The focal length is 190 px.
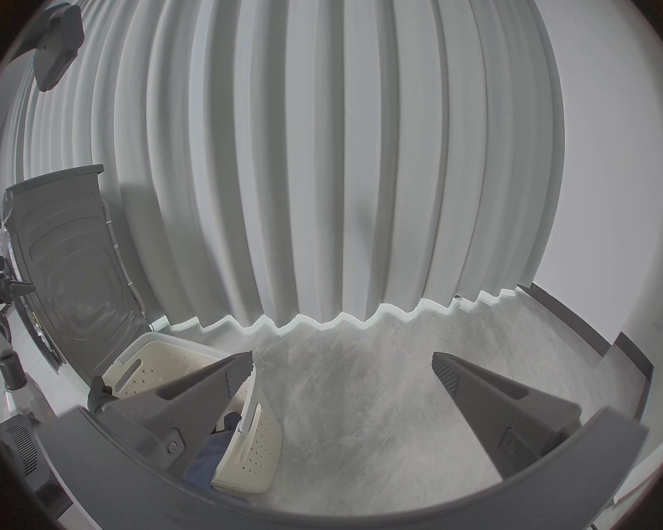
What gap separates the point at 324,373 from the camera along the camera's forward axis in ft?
2.19

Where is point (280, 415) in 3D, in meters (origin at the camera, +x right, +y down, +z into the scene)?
(-0.167, 0.484, 0.517)

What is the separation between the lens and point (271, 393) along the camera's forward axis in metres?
0.59

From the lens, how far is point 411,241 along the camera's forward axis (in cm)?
76.6

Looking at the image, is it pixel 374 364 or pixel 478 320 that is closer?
pixel 374 364

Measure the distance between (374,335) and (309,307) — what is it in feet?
1.06

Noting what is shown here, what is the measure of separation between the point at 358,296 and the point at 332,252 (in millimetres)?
237

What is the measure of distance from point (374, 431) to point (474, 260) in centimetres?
87.8

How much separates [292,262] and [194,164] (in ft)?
1.83

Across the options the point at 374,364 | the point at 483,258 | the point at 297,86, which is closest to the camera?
the point at 297,86

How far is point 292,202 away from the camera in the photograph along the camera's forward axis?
689mm

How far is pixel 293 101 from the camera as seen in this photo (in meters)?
0.52

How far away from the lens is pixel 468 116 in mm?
531

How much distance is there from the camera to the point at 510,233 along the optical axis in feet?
2.54

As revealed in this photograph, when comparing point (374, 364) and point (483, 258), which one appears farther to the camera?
point (483, 258)

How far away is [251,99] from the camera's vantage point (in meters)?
0.45

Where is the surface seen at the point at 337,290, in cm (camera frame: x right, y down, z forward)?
(2.7, 11.5, 85.5)
